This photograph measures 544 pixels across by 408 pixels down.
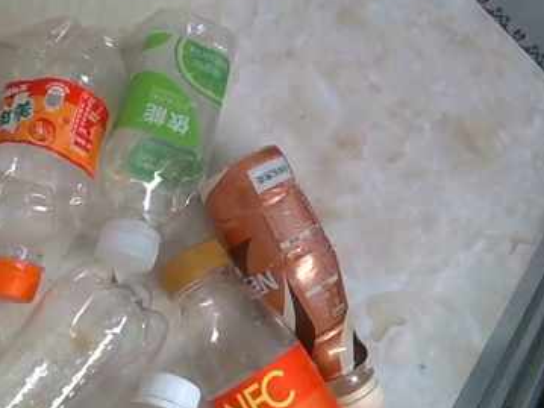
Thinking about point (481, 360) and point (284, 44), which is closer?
point (481, 360)

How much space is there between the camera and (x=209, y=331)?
1.042 ft

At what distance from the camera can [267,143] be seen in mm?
425

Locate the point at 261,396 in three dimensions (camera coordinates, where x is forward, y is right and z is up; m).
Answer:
(0.299, -0.005, -0.093)

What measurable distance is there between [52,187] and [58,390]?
9.8 cm

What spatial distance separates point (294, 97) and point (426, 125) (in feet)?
0.410

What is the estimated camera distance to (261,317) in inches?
12.64

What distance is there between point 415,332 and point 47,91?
0.285m

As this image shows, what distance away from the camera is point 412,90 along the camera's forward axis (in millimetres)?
513

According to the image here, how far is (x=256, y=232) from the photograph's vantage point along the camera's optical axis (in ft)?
1.101

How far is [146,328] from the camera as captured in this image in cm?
29.6

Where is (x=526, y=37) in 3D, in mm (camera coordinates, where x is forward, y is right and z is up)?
(677, 293, 192)

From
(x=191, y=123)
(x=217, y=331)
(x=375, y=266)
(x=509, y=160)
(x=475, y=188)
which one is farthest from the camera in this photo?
(x=509, y=160)

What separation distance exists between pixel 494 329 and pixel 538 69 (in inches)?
11.72

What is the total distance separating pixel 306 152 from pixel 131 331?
19.9cm

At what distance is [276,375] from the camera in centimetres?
30.2

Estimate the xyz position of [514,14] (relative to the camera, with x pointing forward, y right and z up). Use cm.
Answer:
(66.9, 27.7, 21.6)

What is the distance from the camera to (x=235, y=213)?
338mm

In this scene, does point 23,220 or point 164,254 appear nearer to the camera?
point 23,220

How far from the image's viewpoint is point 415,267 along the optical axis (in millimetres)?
442

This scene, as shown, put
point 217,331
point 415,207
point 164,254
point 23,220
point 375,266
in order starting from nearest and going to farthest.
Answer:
point 23,220, point 217,331, point 164,254, point 375,266, point 415,207

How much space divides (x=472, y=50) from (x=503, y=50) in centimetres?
4.7

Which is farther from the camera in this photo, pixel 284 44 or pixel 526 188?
pixel 526 188
